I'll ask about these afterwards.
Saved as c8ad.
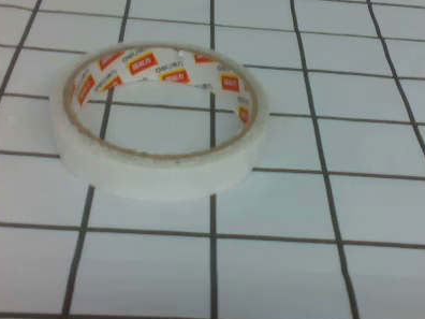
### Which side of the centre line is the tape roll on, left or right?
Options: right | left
left

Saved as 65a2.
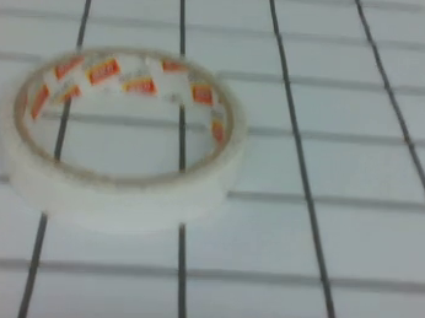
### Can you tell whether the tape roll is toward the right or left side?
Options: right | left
left

